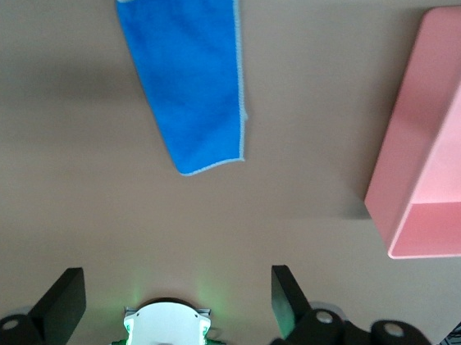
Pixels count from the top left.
The forward distance from the fingertips along the tool axis to the blue cloth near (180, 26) is 8.7 inches.
The forward distance from the fingertips along the tool axis to the pink tray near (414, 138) is 8.6 inches.
To line the gripper up with the pink tray in its own frame, it must move 2.2 inches up.
In the gripper's frame, the blue cloth's up/down displacement from the approach line is 7.2 inches up.
